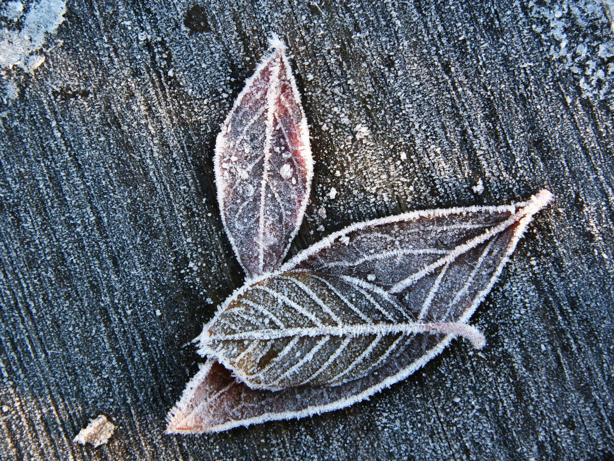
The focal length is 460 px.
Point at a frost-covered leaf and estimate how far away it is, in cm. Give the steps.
Pixel: (413, 289)
Edge pixels: (167, 430), (548, 193)
Apparent size = sqrt((548 - 167)^2 + (430 - 193)^2) = 449 px
Real size ≈ 4.5 cm
Distance from the camera = focal length * real size / apparent size = 460 * 4.5 / 449 = 4.6 cm
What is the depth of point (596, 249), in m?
0.047
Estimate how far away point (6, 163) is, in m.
0.049
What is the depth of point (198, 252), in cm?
4.8
